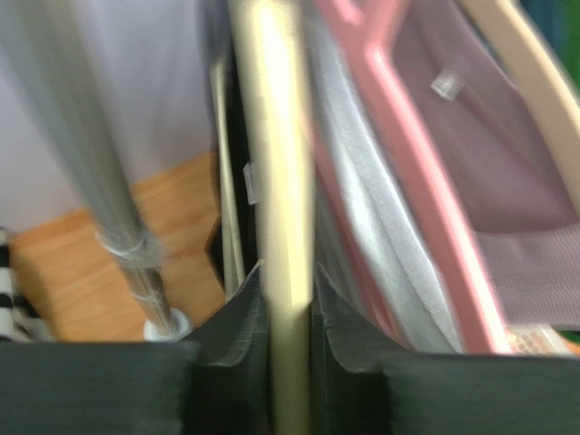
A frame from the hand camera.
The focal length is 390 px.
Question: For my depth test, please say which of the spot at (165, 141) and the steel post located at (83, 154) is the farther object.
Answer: the spot at (165, 141)

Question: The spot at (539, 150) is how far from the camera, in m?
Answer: 0.177 m

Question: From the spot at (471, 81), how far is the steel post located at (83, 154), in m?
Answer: 0.189 m

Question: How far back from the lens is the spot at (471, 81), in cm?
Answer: 20.7 cm

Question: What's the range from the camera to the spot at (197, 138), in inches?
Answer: 23.4 in

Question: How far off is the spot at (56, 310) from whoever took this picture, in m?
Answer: 0.514 m

